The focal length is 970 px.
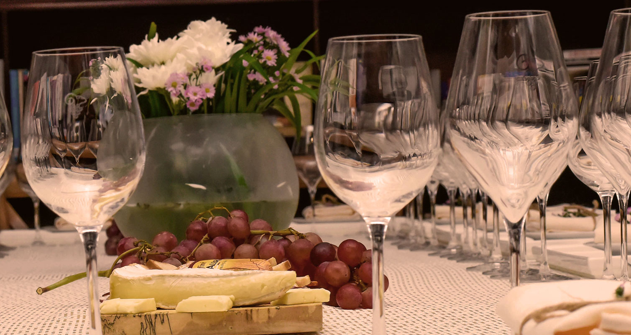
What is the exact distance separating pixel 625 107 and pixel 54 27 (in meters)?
3.00

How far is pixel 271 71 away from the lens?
135 cm

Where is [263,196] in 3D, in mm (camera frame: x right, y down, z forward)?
(-69, 39, 1282)

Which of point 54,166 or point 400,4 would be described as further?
point 400,4

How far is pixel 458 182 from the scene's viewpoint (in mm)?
1540

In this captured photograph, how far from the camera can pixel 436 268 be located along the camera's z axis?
1.26m

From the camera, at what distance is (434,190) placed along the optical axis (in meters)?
1.81

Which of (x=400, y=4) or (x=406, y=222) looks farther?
(x=400, y=4)

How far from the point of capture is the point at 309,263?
1004mm

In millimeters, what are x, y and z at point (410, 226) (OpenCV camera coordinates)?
(165, 104, 1728)

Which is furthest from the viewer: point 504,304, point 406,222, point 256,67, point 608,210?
point 406,222

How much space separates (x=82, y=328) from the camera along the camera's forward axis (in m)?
0.85

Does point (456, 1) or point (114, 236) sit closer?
point (114, 236)

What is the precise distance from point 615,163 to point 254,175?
605 millimetres

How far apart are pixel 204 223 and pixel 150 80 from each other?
0.74 ft

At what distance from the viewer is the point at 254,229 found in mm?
1090

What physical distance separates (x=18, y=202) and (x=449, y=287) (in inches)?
100

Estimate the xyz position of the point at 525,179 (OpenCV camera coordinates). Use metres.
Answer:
(0.16, 0.01, 0.77)

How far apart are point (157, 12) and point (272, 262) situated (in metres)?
2.52

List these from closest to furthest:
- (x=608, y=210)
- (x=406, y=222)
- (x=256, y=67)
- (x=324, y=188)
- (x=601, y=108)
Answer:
1. (x=601, y=108)
2. (x=608, y=210)
3. (x=256, y=67)
4. (x=406, y=222)
5. (x=324, y=188)

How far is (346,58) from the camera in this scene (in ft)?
2.31

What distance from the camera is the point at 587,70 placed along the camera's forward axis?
1088 mm

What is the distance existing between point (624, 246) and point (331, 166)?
0.37 metres
